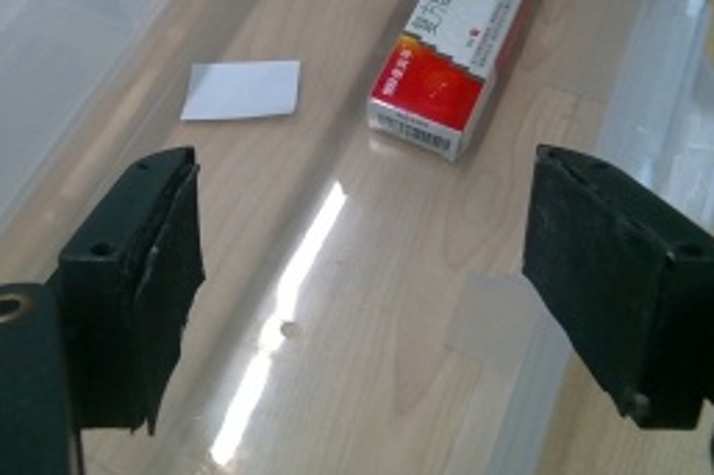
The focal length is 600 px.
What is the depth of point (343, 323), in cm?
22.3
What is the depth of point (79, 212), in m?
0.26
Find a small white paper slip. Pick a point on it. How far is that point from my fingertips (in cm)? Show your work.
Where the fingertips would meet: pixel (355, 190), depth ≈ 11.2 cm
Small white paper slip: pixel (240, 90), depth ≈ 27.5 cm
Forward = object depth - fingertip depth = 27.5 - 11.2 = 16.3 cm
Right of the fingertips ≈ -3.7 cm
Down from the fingertips ≈ -3.6 cm
Straight-line distance = √(forward² + right² + down²) = √(16.3² + (-3.7)² + (-3.6)²) = 17.1 cm
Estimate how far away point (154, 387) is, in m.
0.08
